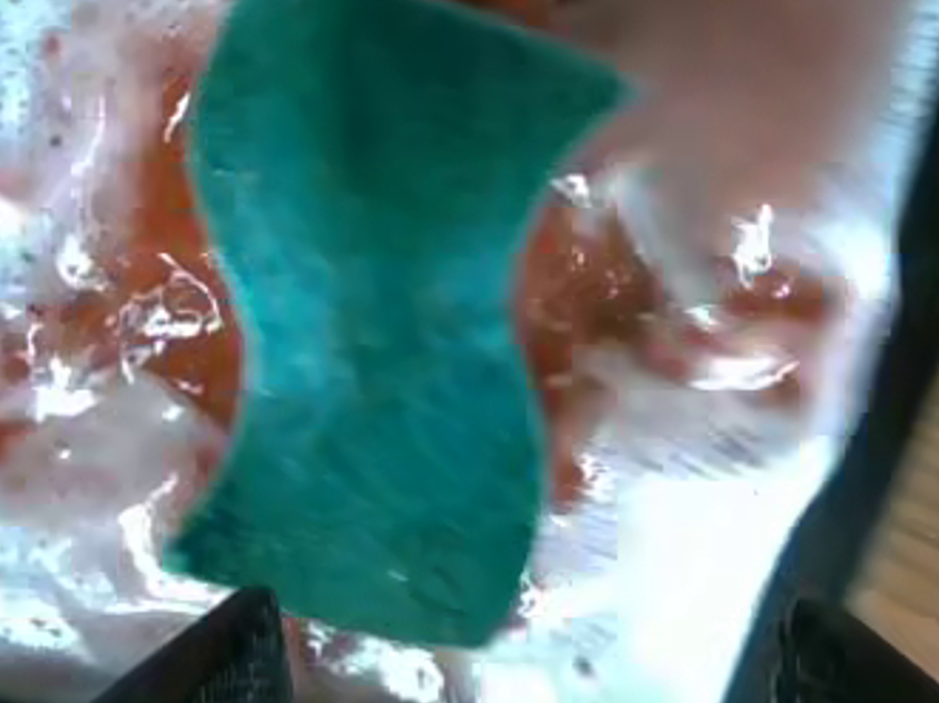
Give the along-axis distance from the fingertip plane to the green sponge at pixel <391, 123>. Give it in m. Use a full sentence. For the fingertips to be even with the green sponge at pixel <391, 123>, the arm must advance 0.080 meters.
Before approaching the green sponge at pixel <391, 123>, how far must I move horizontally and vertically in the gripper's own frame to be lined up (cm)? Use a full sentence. In the tool frame, pointing the fingers straight at the green sponge at pixel <391, 123> calls for a shift of 2.3 centimeters left and 3.3 centimeters up.
